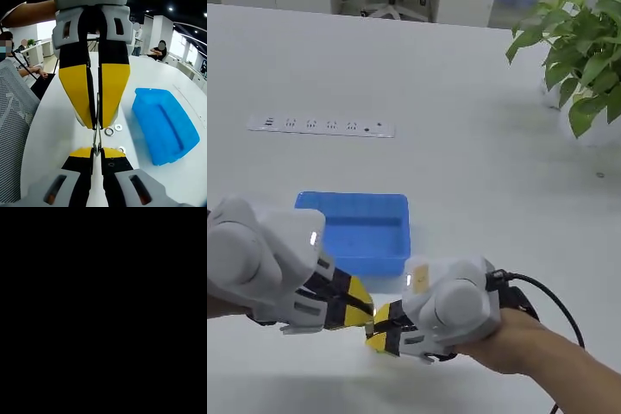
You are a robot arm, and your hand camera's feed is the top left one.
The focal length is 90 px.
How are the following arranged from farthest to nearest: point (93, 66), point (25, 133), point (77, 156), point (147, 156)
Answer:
point (93, 66) > point (25, 133) > point (147, 156) > point (77, 156)

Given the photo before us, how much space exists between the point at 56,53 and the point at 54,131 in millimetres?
148

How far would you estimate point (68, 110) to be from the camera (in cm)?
20.2

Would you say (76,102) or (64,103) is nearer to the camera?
(76,102)

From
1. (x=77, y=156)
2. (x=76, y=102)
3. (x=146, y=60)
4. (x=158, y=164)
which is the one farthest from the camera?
(x=146, y=60)

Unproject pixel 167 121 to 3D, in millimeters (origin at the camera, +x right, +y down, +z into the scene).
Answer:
(172, 46, 201)

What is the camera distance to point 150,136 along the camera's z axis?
147 mm

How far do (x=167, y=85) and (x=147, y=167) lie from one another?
0.386m

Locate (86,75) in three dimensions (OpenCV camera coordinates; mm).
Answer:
(-12, -19, 60)

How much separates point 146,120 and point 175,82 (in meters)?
0.457

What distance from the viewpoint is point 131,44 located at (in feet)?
0.210

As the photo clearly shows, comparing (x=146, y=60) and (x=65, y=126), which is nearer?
(x=65, y=126)

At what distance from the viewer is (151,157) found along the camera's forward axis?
0.133 m

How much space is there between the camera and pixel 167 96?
21.7 centimetres

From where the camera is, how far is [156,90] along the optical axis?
208 millimetres

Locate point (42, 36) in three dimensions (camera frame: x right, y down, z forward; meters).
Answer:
(-2.899, -3.301, 2.866)

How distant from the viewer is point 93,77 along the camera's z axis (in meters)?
0.326

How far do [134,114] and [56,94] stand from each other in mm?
217

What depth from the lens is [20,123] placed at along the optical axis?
0.509ft

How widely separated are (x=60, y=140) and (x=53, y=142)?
13 mm

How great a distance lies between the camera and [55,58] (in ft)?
9.552

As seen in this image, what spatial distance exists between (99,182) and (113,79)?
0.142 metres

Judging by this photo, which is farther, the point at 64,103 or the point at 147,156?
the point at 64,103
